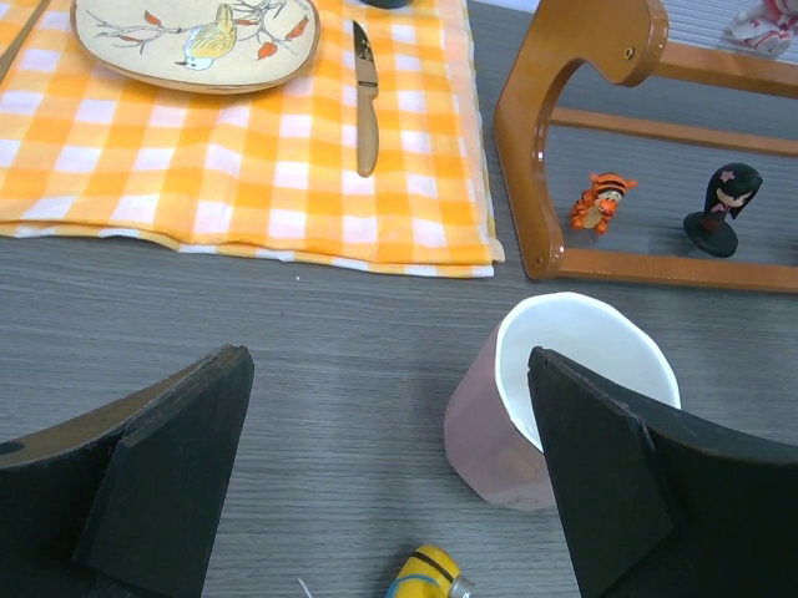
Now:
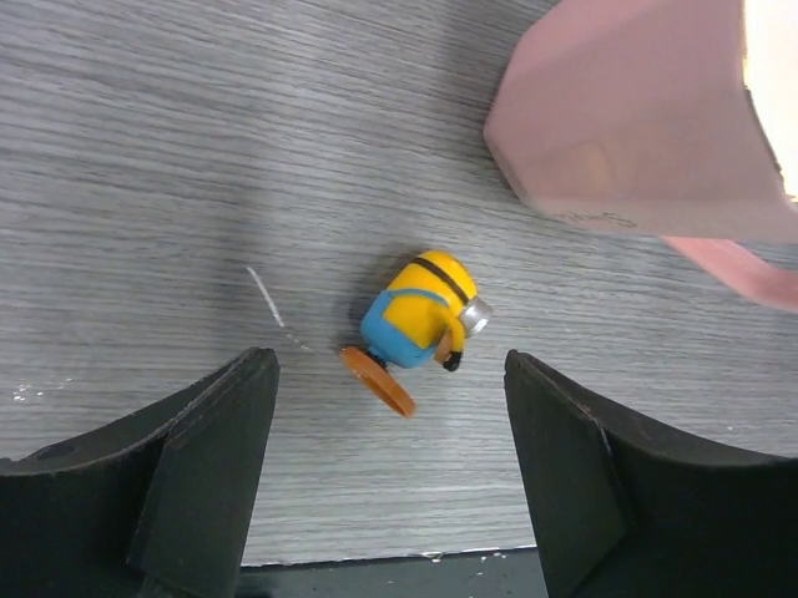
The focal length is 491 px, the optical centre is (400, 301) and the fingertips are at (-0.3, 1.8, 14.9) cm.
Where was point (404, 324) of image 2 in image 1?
out of view
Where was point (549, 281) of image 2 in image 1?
[525, 559]
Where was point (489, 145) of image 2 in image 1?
[452, 464]
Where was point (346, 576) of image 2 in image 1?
out of view
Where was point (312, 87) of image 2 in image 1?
[334, 450]
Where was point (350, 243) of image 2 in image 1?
[367, 550]
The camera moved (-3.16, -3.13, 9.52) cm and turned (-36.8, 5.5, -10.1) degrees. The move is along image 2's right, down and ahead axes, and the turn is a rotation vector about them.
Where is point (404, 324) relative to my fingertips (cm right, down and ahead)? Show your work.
Match in image 1: out of view, so can't triangulate
Depth ≈ 15.9 cm
Right of the camera = (x - centre x) * depth / focal length = (404 - 400) * 15.9 / 491 = 0.1 cm
Down from the camera = (y - centre y) * depth / focal length = (324 - 301) * 15.9 / 491 = 0.7 cm
From the fingertips = (right, down, depth) - fingertips = (0.1, 0.7, 15.9) - (-0.3, 1.8, 14.9) = (0.4, -1.1, 1.0) cm
If I closed now, would that point be between the fingertips? maybe
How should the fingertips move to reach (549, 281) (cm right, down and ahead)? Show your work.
Match in image 1: (525, 559)
Lens distortion: small
Without the rotation = (525, 559) rotated by (36.8, -5.5, 10.1) degrees = (449, 234)
Shift in x = 449 - 549 = -100 px
Pixels from centre = 449 - 400 = 49 px
Depth = (focal length * move right - pixels from centre * move ahead) / shift = (491 * (-3.16) - 49 * 9.52) / (-100) = (-1551.56 - 466.48) / (-100) = -2018.04 / (-100) = 20.2 cm
Right of the camera = (x - centre x) * depth / focal length = (549 - 400) * 20.2 / 491 = 6.1 cm
Down from the camera = (y - centre y) * depth / focal length = (281 - 301) * 20.2 / 491 = -0.8 cm
From the fingertips = (right, down, depth) - fingertips = (6.1, -0.8, 20.2) - (-0.3, 1.8, 14.9) = (6.4, -2.6, 5.3) cm
If I closed now, would that point be between the fingertips? no
